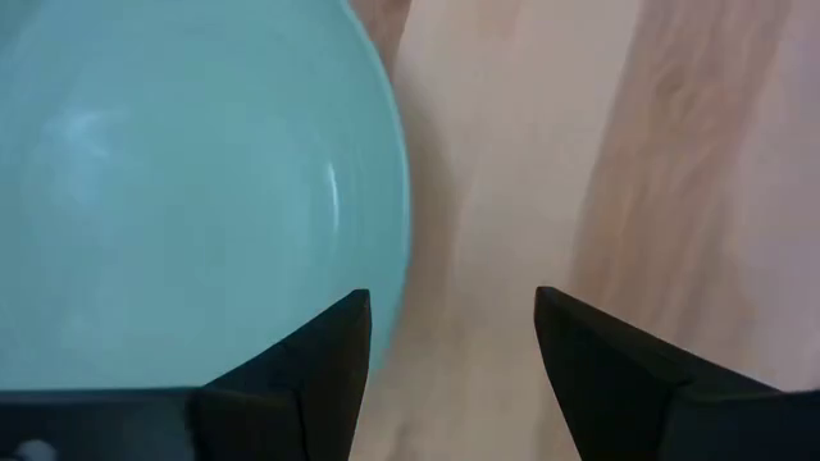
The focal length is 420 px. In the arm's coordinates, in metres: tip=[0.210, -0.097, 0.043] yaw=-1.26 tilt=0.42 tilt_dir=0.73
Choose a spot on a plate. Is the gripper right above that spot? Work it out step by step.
Plate: pixel (180, 192)
Where the gripper would land: (465, 287)
Error right in the picture ≈ -0.128 m
Error up in the picture ≈ 0.041 m
Picture right, in the arm's axes = (cos(yaw), sin(yaw)) = (cos(-1.26), sin(-1.26)) = (0.306, -0.952)
Picture up, in the arm's axes = (-sin(yaw), cos(yaw)) = (0.952, 0.306)
Move = error right × picture right + error up × picture up = -0.128 × (0.306, -0.952) + 0.041 × (0.952, 0.306) = (0.000, 0.134) m
Target = tip + move = (0.210, -0.097) + (0.000, 0.134) = (0.210, 0.037) m
Length of the move = √(0.000² + 0.134²) = 0.134 m
Lined up (within 0.02 m)? 0.134 ≥ 0.02, so no
